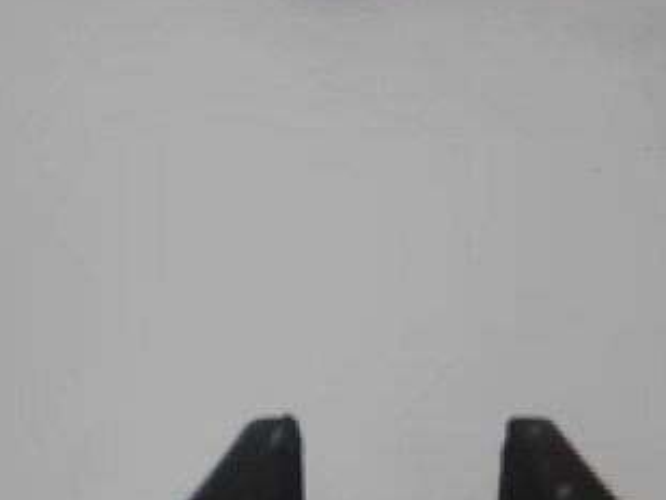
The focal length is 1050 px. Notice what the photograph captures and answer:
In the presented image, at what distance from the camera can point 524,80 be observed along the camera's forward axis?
0.461 metres

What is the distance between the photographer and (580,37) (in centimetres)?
47.9

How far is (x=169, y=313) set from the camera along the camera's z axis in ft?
1.254

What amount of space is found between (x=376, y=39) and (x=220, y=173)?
10.4 cm

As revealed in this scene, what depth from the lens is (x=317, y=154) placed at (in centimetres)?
43.0

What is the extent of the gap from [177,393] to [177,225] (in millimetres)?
73

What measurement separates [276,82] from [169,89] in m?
0.046

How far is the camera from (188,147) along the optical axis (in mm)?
430

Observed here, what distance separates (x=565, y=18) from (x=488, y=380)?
20.1cm

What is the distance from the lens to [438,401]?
1.192 feet

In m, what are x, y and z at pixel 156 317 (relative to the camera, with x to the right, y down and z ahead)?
(-0.063, 0.024, 0.381)

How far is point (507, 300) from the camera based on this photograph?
0.389m

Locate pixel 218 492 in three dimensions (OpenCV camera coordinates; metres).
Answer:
(-0.011, 0.023, 0.100)

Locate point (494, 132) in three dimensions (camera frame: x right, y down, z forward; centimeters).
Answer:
(6.8, -4.9, 44.1)

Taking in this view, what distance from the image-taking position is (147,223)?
0.407 metres

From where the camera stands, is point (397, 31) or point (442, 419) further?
point (397, 31)

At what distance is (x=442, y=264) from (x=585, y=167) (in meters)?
0.080

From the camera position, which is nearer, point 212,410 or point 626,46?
point 212,410

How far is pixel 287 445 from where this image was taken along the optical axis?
11.3cm

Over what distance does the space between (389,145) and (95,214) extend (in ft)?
0.394
